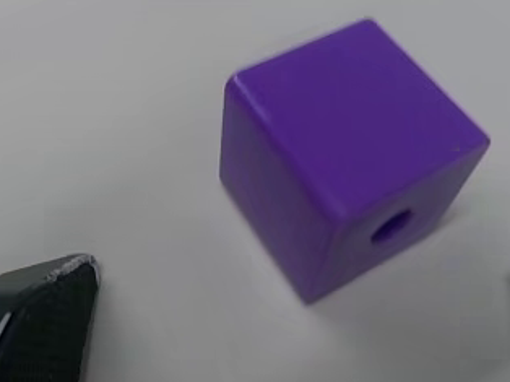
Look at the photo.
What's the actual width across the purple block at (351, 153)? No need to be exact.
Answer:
4 cm.
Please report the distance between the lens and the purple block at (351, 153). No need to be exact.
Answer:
9 cm.
